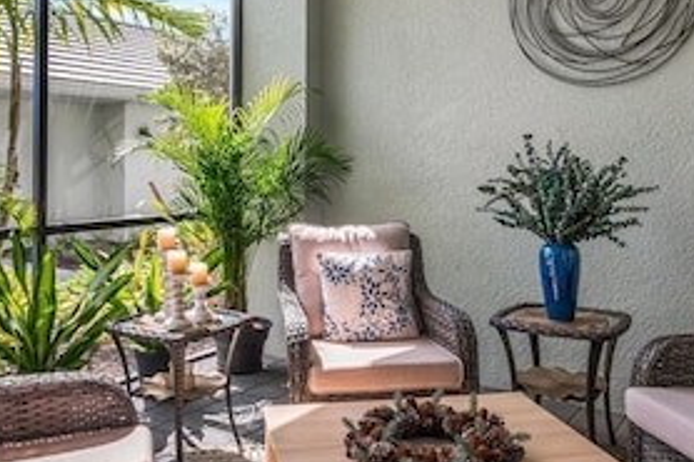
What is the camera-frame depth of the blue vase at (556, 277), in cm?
311.5
